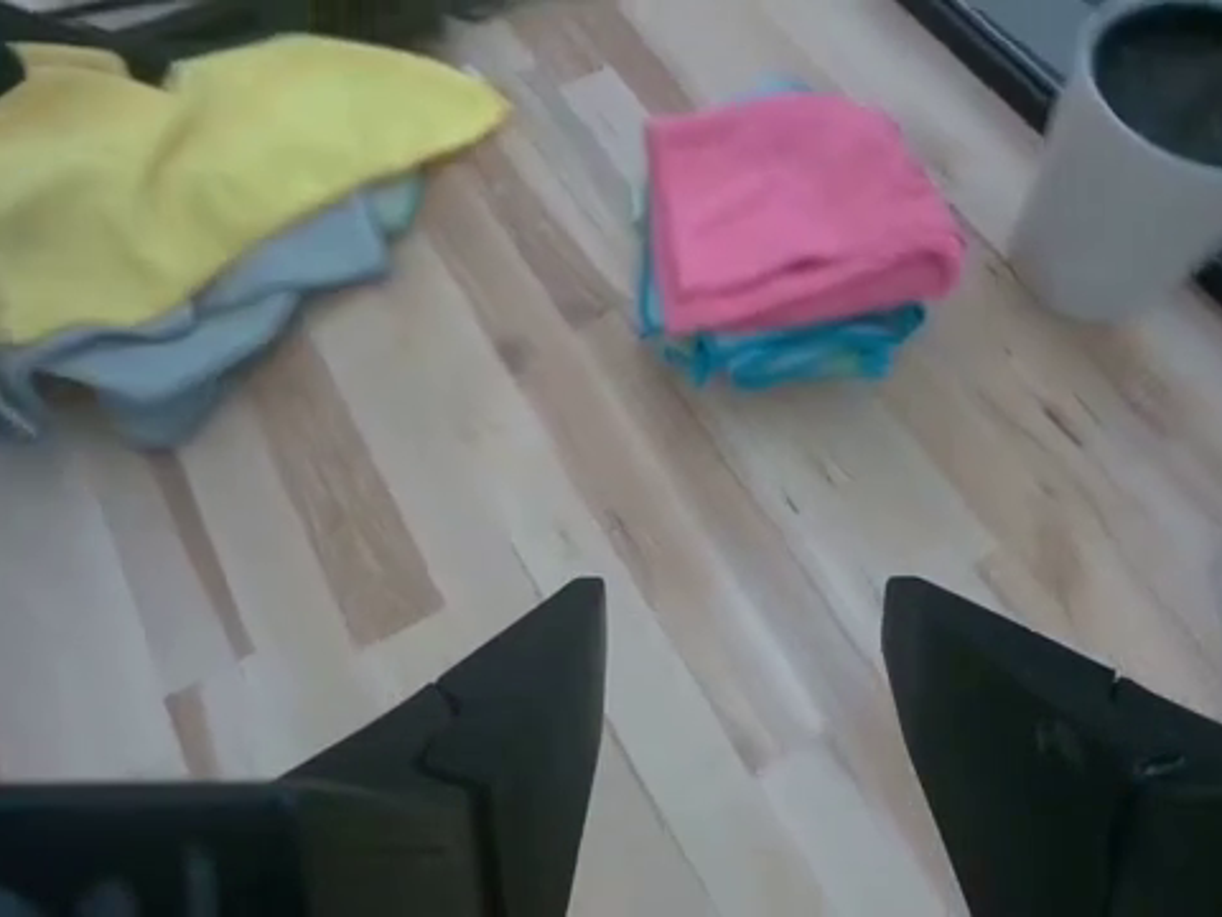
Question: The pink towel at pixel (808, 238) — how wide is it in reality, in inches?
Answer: Best guess: 5.9 in.

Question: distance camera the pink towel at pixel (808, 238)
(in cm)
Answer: The depth is 42.1 cm.

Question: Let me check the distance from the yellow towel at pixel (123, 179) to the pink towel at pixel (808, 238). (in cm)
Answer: roughly 38.0 cm

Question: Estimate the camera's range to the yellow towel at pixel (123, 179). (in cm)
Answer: Roughly 45.7 cm.

